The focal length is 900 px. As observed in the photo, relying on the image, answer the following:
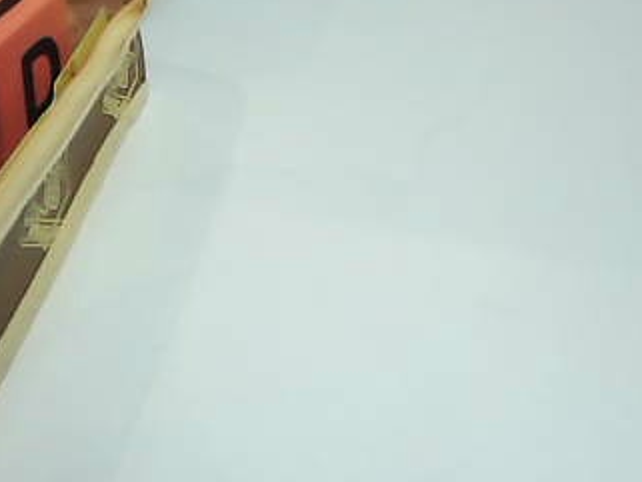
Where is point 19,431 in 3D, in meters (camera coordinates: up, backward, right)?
(-0.050, -0.238, -0.079)

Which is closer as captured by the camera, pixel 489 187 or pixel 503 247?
pixel 503 247

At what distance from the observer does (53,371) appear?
25.4cm

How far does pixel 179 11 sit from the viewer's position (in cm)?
41.7

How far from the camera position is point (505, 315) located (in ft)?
0.978

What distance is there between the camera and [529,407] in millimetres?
271

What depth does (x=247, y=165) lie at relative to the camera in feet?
1.106

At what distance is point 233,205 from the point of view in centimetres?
31.9

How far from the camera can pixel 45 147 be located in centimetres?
25.4

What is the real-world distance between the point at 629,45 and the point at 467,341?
0.767 feet

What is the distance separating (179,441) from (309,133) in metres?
0.153

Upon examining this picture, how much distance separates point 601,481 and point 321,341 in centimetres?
8.5

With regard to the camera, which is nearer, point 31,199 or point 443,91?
point 31,199

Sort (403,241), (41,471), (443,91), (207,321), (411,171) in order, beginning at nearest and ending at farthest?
(41,471)
(207,321)
(403,241)
(411,171)
(443,91)

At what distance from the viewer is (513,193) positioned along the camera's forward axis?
0.348 metres

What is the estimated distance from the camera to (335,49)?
41.1 cm

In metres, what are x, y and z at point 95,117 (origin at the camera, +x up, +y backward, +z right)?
(0.042, -0.299, -0.076)

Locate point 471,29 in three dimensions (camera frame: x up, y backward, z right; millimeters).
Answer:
(104, -443, 73)

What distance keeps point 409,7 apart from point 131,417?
281 mm

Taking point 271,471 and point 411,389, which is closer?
point 271,471

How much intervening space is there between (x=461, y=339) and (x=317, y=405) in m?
0.054

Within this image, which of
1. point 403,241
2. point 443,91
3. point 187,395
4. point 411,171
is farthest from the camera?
point 443,91

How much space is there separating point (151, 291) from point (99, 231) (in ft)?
0.108
